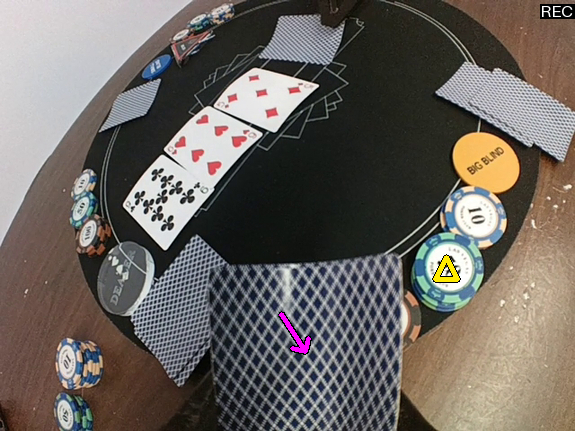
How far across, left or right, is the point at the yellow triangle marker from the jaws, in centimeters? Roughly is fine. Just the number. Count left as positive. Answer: -8
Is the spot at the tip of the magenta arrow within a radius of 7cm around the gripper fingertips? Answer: yep
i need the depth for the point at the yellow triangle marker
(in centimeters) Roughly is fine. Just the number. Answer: 15
